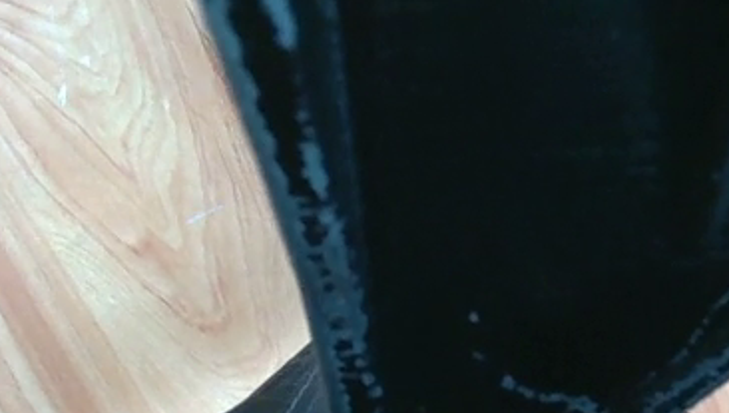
If you measured from the camera, how much farther would pixel (96,24) be than pixel (544,392)? I need it in centimetres. Leave out the unit. 16.3
Distance of pixel (92,204) from the lens? I need it in centimetres. Leave out the unit. 23.0
Can you tell me whether pixel (612,192) or pixel (190,104) is closer to the camera? pixel (612,192)
What distance is there between pixel (544,392) and pixel (612,192)? I need it in centimetres. Leave out the unit. 2.1
Can you estimate how far pixel (96,24) is from pixel (84,410)? I need it in centimetres. Leave out the unit. 10.0
From the camera's viewpoint, is pixel (84,410) closer in than pixel (654,332)? Reply YES or NO. NO.
